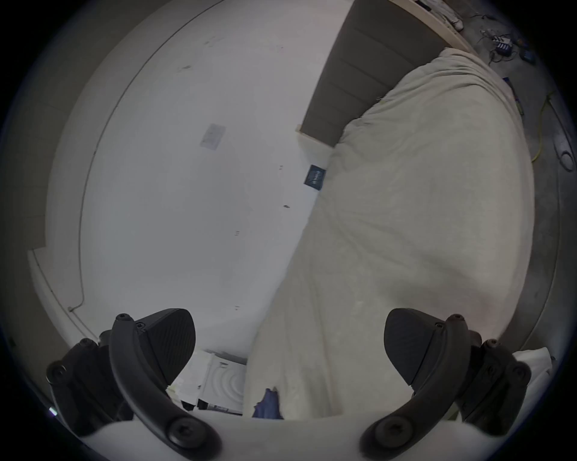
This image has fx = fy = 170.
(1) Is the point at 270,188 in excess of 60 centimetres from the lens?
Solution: Yes
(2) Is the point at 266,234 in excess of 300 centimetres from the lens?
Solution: No
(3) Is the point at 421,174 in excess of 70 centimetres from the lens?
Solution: No
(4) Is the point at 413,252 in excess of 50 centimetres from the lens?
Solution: No
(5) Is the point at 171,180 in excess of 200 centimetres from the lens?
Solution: No
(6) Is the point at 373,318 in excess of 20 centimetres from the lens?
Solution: Yes
